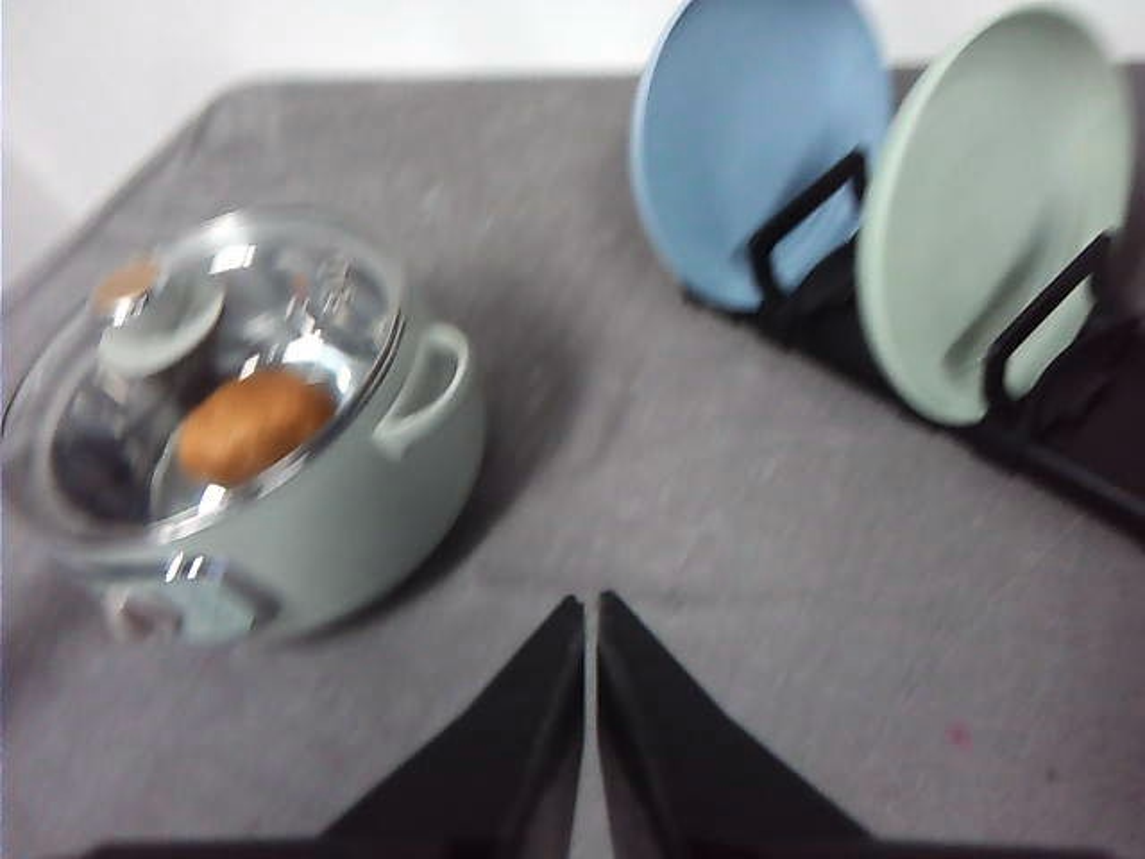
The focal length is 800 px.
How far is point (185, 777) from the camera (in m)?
0.444
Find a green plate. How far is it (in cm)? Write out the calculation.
Location: (1004, 170)
Edge pixels: (875, 354), (1098, 43)
Span in pixels = sqrt((1098 - 875)^2 + (354 - 43)^2) = 383 px
Physical span ≈ 18.7 cm
Distance from the camera = focal length * physical span / span in pixels = 800 * 18.7 / 383 = 39.1 cm
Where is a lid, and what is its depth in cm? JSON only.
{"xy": [260, 299], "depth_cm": 51.8}
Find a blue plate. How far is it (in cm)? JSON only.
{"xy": [761, 90], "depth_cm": 49.1}
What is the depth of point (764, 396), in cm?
50.4
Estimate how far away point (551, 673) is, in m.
0.095
